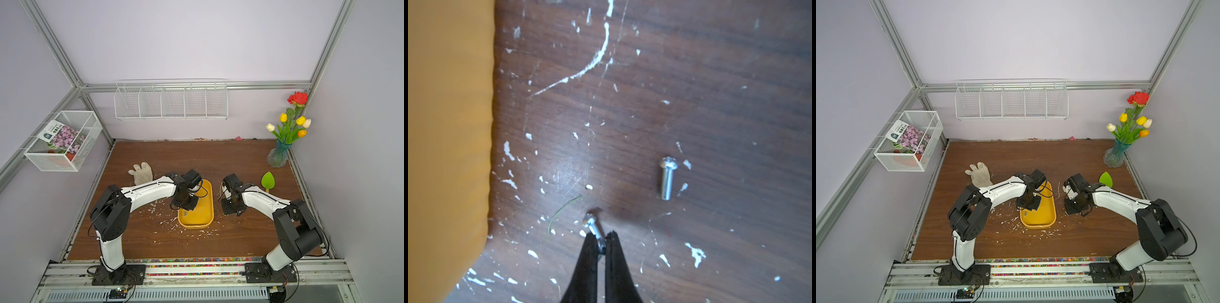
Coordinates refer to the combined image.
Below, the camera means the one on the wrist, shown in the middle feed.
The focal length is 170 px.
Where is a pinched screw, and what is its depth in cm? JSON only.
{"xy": [593, 226], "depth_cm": 11.2}
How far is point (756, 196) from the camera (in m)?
0.095
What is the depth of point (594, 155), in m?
0.104
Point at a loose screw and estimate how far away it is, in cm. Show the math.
Location: (666, 179)
Edges: (668, 156), (670, 199)
Span in the image = sqrt((670 - 668)**2 + (199 - 156)**2) = 43 px
Physical span ~ 2.4 cm
Depth = focal length * physical span / span in the image = 170 * 2.4 / 43 = 9.5 cm
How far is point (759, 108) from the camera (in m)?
0.085
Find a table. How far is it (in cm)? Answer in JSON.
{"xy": [709, 78], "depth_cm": 8.5}
